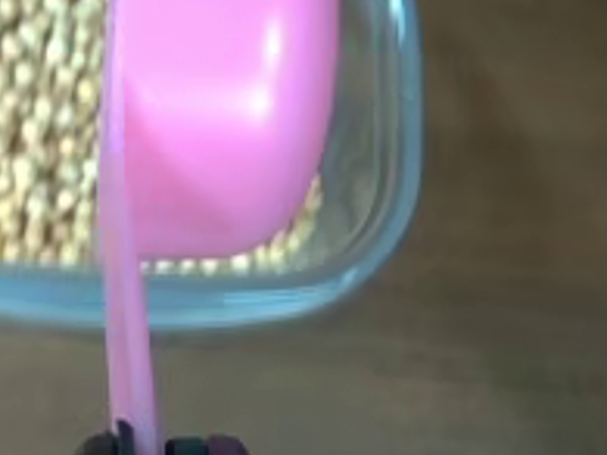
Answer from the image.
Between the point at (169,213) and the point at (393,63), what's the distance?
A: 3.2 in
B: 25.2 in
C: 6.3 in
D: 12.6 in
C
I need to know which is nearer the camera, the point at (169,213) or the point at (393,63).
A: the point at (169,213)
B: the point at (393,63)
A
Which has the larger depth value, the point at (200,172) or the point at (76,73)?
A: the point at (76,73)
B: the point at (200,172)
A
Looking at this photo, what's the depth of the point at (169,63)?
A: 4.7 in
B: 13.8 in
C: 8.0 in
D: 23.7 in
A
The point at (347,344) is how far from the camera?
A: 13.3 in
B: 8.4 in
A
